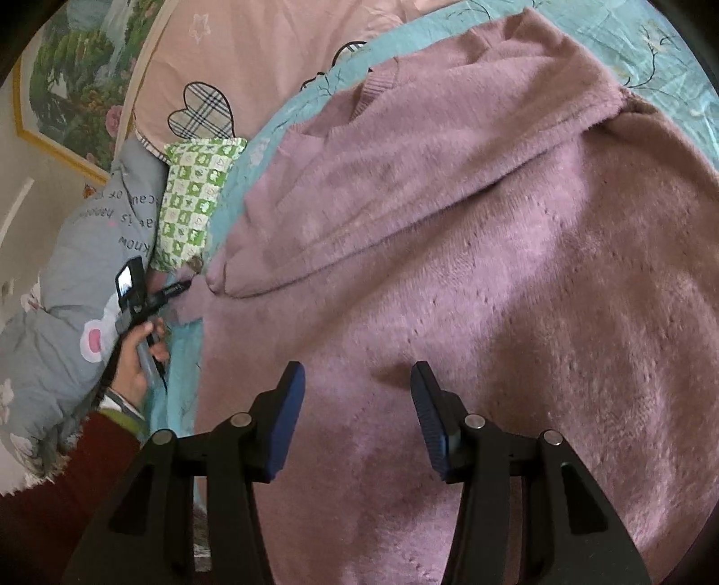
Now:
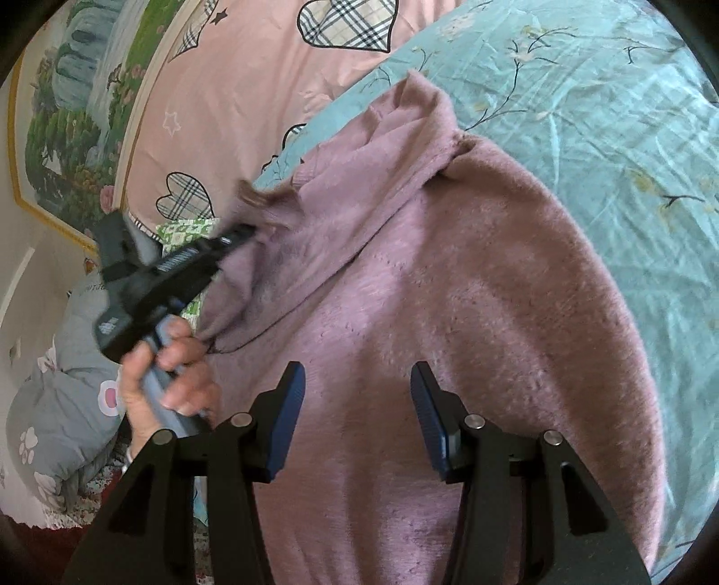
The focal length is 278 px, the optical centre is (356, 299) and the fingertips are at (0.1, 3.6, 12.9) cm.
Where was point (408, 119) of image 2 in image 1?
[529, 53]
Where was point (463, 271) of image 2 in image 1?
[661, 256]
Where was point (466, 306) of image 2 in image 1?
[681, 307]
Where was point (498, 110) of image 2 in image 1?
[643, 83]
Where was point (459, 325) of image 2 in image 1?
[675, 329]
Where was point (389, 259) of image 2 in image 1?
[547, 207]
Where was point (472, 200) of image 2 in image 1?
[656, 170]
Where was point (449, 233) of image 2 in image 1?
[634, 199]
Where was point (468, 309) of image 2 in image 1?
[683, 311]
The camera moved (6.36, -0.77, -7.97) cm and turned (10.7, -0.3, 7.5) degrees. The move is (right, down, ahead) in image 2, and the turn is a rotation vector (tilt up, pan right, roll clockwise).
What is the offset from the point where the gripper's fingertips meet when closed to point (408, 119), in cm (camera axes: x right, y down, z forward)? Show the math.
Match in image 1: (529, 53)
Lens distortion: too large to triangulate
Estimated depth ≈ 23.3 cm
Right of the camera ≈ 5.2 cm
Down from the camera ≈ -18.0 cm
From the fingertips = (right, down, depth) − fingertips = (5.2, -18.0, 23.3) − (0.1, 3.6, 12.9) = (5.1, -21.6, 10.4) cm
Would closing now pinch that exact spot? no
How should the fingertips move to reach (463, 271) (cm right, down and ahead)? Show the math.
Match in image 1: (661, 256)
Lens distortion: too large to triangulate
Estimated depth ≈ 13.6 cm
Right of the camera ≈ 5.6 cm
Down from the camera ≈ -1.5 cm
From the fingertips = (right, down, depth) − fingertips = (5.6, -1.5, 13.6) − (0.1, 3.6, 12.9) = (5.5, -5.1, 0.7) cm
Would closing now pinch that exact spot? no
